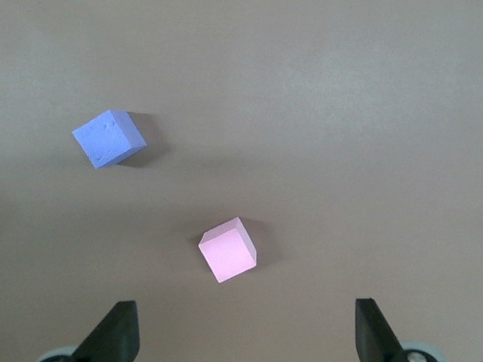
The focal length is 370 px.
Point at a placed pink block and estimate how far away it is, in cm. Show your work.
Location: (228, 249)
Edges: (217, 228), (239, 273)
Apparent size = √((239 − 217)² + (273 − 228)²) = 50 px
Actual size ≈ 7.2 cm
Depth = focal length × actual size / apparent size = 370 × 7.2 / 50 = 53.3 cm
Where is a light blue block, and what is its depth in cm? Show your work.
Location: (109, 138)
Edges: (85, 153), (133, 123)
Apparent size = √((133 − 85)² + (153 − 123)²) = 57 px
Actual size ≈ 7.7 cm
Depth = focal length × actual size / apparent size = 370 × 7.7 / 57 = 50.0 cm
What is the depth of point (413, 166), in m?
0.555
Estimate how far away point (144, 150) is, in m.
0.556
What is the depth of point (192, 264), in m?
0.580
